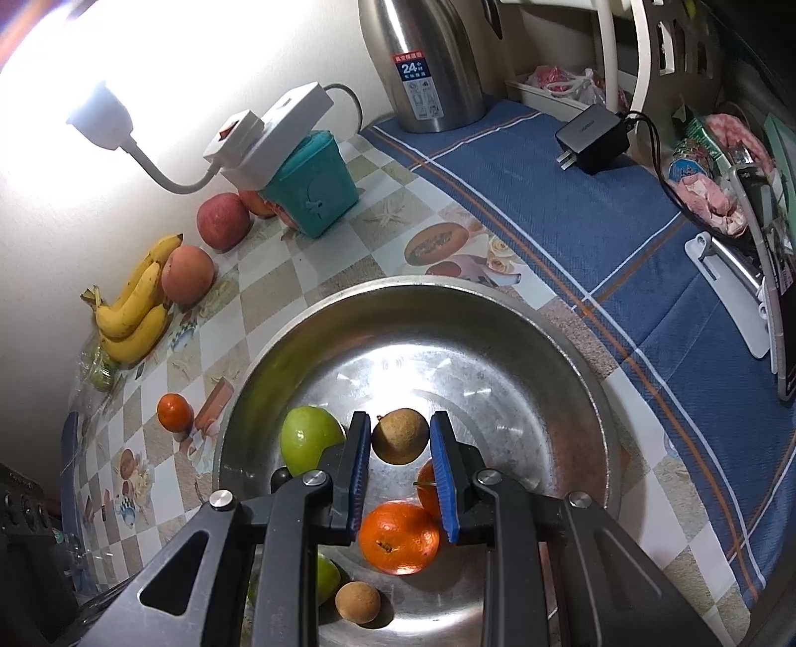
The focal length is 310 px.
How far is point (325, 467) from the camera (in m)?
0.091
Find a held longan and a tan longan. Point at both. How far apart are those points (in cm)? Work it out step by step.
Held longan: pixel (400, 436), depth: about 12.0 cm
Tan longan: pixel (356, 602), depth: about 11.7 cm
Offset in the image plane: about 10.2 cm
Depth offset = 12.0 - 11.7 = 0.3 cm
Distance = sqrt(offset in the image plane^2 + depth offset^2) = sqrt(10.2^2 + 0.3^2) = 10.2 cm
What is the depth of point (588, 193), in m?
0.206
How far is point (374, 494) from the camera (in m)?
0.164
